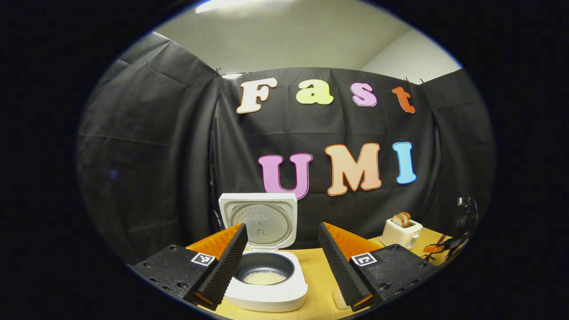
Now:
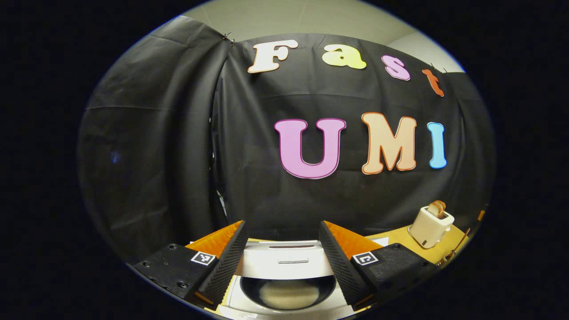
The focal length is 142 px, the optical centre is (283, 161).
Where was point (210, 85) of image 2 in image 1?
[207, 123]
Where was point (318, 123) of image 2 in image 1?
[291, 158]
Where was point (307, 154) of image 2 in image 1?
[284, 181]
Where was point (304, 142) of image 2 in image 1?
[281, 173]
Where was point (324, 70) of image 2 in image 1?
[296, 109]
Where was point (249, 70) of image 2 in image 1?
[237, 110]
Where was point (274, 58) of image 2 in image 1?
[257, 98]
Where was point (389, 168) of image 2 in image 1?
[353, 189]
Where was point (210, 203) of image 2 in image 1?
[209, 219]
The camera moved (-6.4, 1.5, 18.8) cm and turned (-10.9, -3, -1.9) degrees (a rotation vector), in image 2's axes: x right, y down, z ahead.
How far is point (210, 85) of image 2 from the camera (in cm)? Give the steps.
In image 1: (207, 123)
Lens distortion: too large to triangulate
Depth by eye: about 54.0 cm
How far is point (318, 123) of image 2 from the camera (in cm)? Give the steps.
In image 1: (291, 158)
Lens distortion: too large to triangulate
Depth by eye: about 58.9 cm
